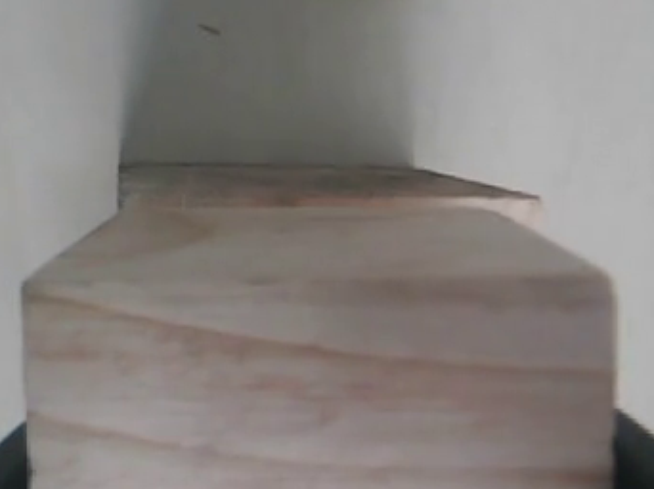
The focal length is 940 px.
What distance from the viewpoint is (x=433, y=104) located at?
247 millimetres

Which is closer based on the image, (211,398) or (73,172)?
(211,398)

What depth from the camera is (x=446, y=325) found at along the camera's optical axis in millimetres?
103

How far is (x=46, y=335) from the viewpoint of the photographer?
0.310ft

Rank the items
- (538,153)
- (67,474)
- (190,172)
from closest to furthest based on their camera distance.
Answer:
1. (67,474)
2. (190,172)
3. (538,153)

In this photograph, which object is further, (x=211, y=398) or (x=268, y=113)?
(x=268, y=113)

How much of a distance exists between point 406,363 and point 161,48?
14.9 cm

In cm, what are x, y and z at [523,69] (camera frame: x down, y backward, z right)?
(-4.7, -25.1, 5.2)

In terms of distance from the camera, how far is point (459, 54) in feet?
0.809

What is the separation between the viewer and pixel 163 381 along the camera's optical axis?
0.097 m

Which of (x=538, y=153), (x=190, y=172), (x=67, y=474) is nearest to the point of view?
(x=67, y=474)

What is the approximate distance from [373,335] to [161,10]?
15.0 cm

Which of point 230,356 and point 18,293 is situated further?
point 18,293

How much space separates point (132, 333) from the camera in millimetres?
96

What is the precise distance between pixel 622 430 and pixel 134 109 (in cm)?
15.6

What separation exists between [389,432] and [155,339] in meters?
0.027

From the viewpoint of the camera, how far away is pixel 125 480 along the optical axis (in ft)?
0.320

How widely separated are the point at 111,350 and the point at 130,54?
0.480 ft

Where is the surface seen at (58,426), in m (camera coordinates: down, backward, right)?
(0.018, -0.096, -0.027)

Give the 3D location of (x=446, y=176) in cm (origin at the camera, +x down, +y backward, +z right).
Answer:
(-1.7, -23.9, 3.0)

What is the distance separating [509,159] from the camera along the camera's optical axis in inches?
10.04

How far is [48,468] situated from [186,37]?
0.152 meters

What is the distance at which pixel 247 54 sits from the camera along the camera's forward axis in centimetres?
23.4
